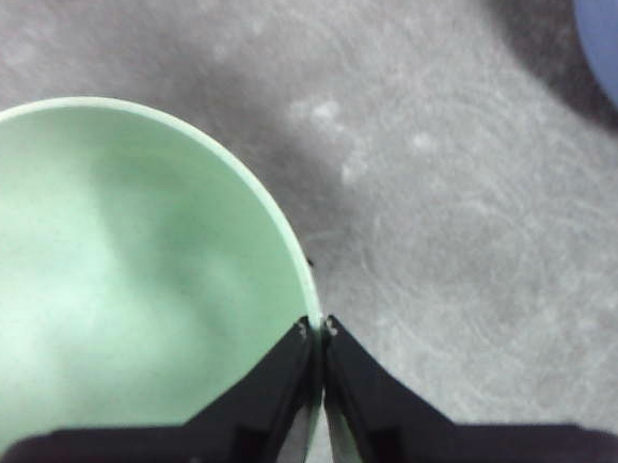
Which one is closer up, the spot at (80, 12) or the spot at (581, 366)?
the spot at (581, 366)
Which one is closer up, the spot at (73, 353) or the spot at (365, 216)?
the spot at (73, 353)
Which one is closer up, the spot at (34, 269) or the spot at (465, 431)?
the spot at (465, 431)
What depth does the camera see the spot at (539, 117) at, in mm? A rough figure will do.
215 mm
